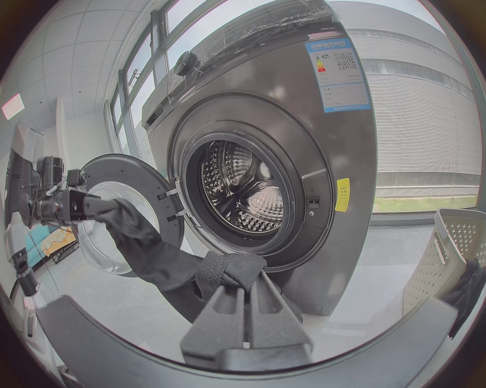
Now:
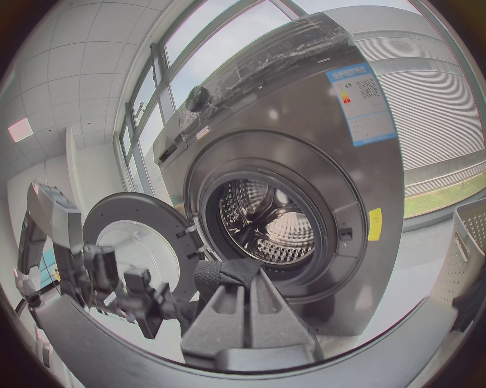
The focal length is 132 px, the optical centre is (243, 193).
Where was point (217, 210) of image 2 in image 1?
[199, 175]
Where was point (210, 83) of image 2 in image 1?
[199, 49]
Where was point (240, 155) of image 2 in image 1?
[219, 118]
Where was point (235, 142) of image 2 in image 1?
[215, 105]
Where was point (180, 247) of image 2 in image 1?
[161, 209]
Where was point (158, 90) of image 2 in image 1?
[153, 57]
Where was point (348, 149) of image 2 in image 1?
[319, 114]
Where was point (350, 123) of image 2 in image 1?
[323, 91]
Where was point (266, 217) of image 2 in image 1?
[248, 190]
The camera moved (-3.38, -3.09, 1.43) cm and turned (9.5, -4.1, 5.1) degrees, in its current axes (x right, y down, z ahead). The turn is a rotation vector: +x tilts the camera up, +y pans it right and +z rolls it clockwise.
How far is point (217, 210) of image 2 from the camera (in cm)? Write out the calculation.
Same point in image 1: (199, 175)
Lens distortion: small
Without the rotation = (199, 175) rotated by (-9.5, 4.1, -5.1) degrees = (209, 201)
Shift in y = 201 - 210 = -9 px, too small to triangulate
Depth by eye ≈ 41.2 cm
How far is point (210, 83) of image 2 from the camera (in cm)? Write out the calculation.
Same point in image 1: (199, 49)
Lens distortion: too large to triangulate
Depth by eye ≈ 21.2 cm
